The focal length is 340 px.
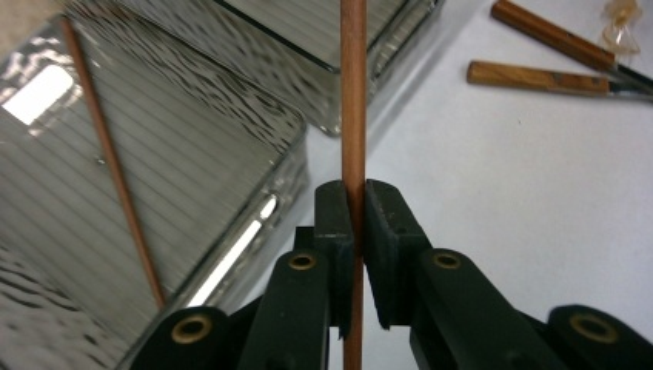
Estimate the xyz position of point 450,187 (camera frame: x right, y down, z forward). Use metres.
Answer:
(0.085, 0.001, 0.228)

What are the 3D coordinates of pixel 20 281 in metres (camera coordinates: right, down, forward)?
(-0.175, 0.055, 0.190)

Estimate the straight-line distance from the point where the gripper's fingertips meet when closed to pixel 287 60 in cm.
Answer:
11.1

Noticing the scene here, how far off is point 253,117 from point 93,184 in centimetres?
12.5

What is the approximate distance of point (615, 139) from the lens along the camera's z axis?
239mm

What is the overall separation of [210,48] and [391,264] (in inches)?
8.86

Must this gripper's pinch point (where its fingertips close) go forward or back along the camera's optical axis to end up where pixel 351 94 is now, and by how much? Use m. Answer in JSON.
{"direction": "back", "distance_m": 0.025}

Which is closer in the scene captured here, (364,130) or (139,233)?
(364,130)

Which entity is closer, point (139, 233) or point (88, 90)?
point (139, 233)

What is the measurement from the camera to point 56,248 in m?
0.213

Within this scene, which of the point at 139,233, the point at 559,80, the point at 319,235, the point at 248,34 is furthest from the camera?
the point at 559,80

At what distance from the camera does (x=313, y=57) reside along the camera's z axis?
170 millimetres

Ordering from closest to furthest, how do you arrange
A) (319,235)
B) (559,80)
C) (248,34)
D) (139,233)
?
(319,235) < (248,34) < (139,233) < (559,80)

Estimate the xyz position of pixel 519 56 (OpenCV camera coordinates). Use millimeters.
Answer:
(153, -102, 263)

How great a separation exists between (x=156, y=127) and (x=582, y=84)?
311mm

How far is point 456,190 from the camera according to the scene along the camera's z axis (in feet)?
0.746

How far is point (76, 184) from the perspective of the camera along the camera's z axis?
0.748 feet

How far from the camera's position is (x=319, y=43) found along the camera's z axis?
26.4cm

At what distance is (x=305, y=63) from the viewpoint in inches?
6.92

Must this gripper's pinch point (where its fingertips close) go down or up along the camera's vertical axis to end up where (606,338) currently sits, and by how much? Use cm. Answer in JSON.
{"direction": "down", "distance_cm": 1.7}

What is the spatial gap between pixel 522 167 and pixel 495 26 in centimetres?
12.4

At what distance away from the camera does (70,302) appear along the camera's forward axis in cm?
19.7

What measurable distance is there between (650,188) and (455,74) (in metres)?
0.153

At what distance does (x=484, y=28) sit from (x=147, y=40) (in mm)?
252

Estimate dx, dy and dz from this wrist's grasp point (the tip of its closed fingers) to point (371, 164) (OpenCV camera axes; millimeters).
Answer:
(22, -22, 121)

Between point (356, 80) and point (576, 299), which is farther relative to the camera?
point (576, 299)

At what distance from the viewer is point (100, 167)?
23.2 cm
